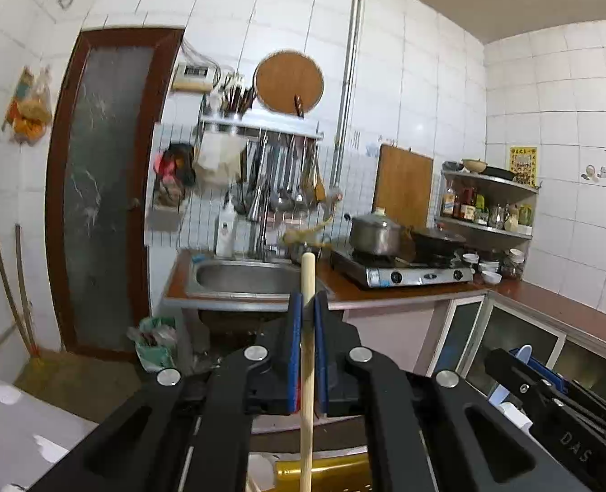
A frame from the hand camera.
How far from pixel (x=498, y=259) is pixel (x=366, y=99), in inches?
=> 55.3 in
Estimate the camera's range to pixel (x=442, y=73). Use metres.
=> 1.549 m
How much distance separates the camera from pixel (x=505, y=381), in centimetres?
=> 11.8 cm
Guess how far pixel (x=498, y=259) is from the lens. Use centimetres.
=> 162.9 cm
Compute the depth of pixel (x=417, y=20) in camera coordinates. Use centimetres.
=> 138.8 cm
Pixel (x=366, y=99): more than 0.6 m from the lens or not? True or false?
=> true
